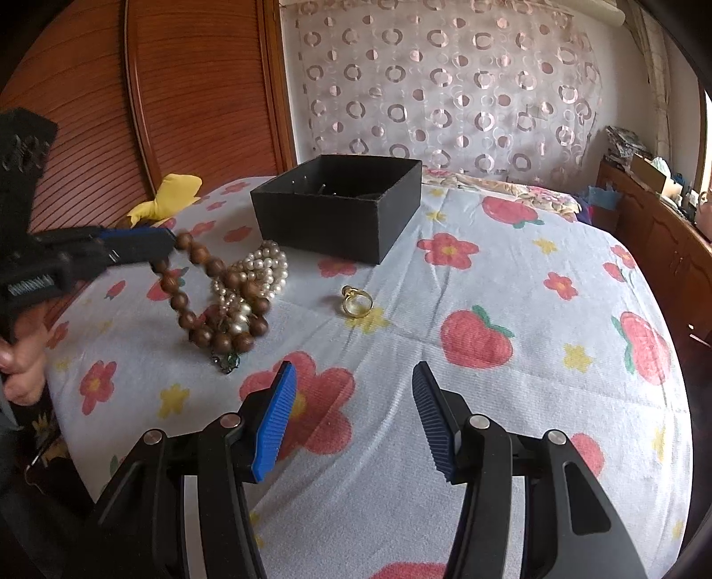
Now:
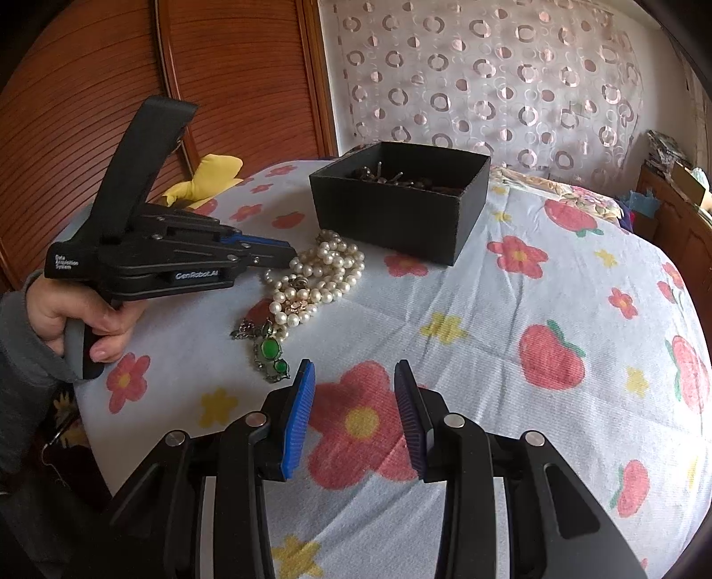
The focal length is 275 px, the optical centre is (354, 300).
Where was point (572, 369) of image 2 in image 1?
[498, 349]
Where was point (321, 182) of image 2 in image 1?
[260, 197]
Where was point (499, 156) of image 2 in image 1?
[457, 163]
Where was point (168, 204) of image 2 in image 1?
[132, 224]
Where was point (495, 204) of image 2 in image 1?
[430, 205]
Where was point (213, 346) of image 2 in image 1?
[169, 348]
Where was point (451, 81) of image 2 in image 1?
[408, 92]
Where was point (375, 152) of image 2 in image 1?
[315, 166]
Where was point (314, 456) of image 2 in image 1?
hidden
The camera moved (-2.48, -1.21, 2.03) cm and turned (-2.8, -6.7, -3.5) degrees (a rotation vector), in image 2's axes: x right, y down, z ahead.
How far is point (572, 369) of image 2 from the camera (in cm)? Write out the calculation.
Same point in image 1: (498, 349)
Lens distortion: too large to triangulate
Depth by eye ≈ 12.2 cm
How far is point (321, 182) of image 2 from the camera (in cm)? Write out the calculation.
Same point in image 1: (260, 197)
Lens distortion: too large to triangulate
Depth by eye ≈ 20.9 cm
